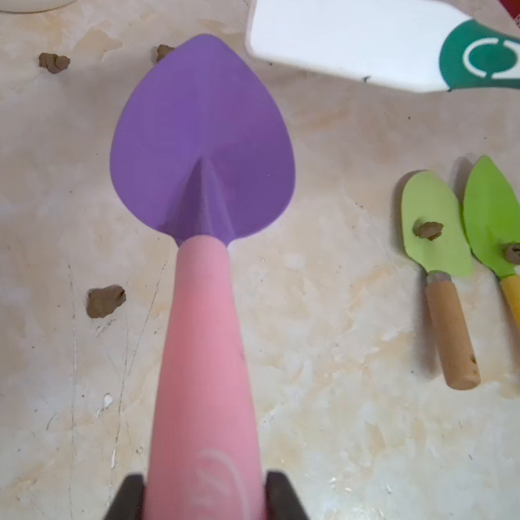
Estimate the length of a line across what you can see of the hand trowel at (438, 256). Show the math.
True span ≈ 18.7 cm
Edge pixels: (419, 171), (468, 389)
Span in pixels = sqrt((468 - 419)^2 + (389 - 171)^2) = 223 px
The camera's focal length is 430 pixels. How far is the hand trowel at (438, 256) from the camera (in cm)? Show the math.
Distance from the camera = focal length * true span / span in pixels = 430 * 18.7 / 223 = 36.1 cm
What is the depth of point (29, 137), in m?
0.33
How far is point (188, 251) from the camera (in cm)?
12.5
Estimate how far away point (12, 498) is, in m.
0.25
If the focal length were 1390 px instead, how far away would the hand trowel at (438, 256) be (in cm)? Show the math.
Distance from the camera = focal length * true span / span in pixels = 1390 * 18.7 / 223 = 116.6 cm
